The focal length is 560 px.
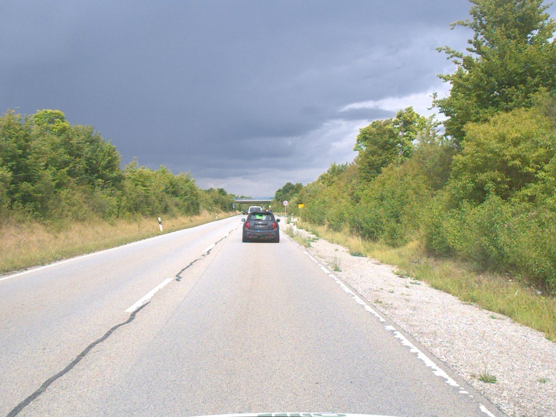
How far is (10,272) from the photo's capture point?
538 inches

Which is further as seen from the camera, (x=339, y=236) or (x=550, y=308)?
(x=339, y=236)

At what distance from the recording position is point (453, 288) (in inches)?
490

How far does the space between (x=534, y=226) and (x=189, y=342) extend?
8.99 metres

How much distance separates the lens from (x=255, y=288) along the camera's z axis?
11.0 m

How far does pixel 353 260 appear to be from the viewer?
64.3 ft

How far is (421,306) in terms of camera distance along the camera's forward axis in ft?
31.1

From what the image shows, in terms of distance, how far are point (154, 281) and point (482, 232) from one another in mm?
7930

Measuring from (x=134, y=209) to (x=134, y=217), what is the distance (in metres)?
0.67

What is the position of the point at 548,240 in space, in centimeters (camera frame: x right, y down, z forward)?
(520, 59, 1084)

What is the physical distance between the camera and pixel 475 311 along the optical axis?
977cm

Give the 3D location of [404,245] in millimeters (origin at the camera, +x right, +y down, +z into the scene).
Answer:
(4775, 1340, 21207)

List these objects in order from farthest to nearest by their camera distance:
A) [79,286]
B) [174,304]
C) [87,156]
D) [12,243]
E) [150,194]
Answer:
[150,194] → [87,156] → [12,243] → [79,286] → [174,304]

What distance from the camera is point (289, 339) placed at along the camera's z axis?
6771 millimetres

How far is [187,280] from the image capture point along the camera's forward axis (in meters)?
12.1

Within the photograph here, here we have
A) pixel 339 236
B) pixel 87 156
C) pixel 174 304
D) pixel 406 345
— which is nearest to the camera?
pixel 406 345

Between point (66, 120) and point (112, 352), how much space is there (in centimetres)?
3449

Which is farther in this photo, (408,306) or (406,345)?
(408,306)

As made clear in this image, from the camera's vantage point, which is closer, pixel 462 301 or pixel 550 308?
pixel 550 308

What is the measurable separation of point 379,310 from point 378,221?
17.6m

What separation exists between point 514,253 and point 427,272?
142 inches

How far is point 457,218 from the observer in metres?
16.8

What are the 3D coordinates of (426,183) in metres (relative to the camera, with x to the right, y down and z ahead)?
(7.42, -1.20, 28.19)
